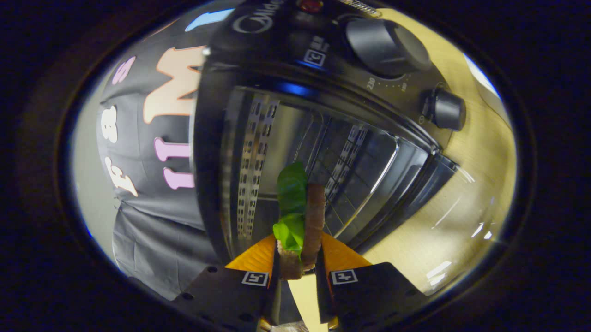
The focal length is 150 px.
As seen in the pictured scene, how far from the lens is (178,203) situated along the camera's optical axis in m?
0.605

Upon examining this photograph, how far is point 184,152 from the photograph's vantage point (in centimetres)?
49.0

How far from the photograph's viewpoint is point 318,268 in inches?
3.02

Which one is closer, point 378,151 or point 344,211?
point 378,151

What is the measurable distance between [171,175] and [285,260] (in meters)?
0.732

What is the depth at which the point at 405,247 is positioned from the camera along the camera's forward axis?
0.411 ft

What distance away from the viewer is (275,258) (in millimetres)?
88

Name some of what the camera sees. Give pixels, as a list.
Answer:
- open toaster oven (295, 115)
- sandwich (302, 221)

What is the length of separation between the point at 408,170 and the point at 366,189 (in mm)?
67

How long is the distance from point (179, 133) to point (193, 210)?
474 millimetres

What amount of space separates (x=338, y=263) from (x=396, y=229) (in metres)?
0.116

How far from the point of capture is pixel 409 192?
0.406ft

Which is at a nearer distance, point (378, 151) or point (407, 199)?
point (407, 199)

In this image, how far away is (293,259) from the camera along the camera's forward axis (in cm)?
9.4

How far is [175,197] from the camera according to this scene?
1.928 feet

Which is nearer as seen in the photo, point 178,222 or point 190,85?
point 190,85

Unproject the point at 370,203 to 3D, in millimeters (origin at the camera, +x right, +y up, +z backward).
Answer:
(90, -46, -173)

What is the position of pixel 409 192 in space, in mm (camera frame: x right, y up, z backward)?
(113, -25, -124)
